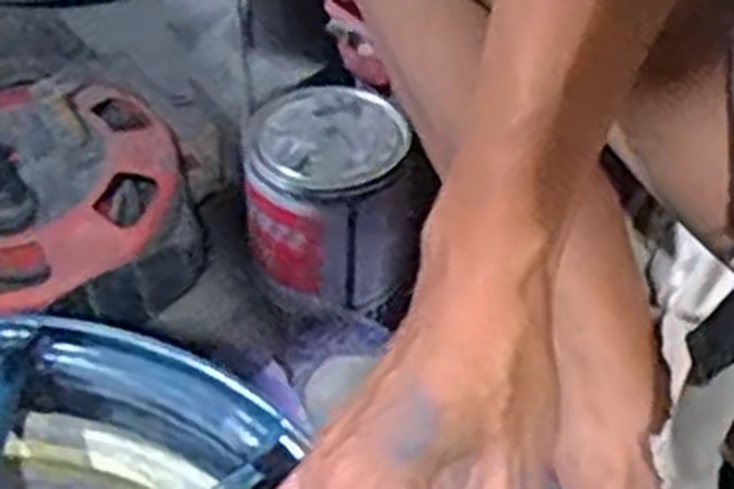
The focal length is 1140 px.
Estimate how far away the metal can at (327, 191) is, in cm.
74.8
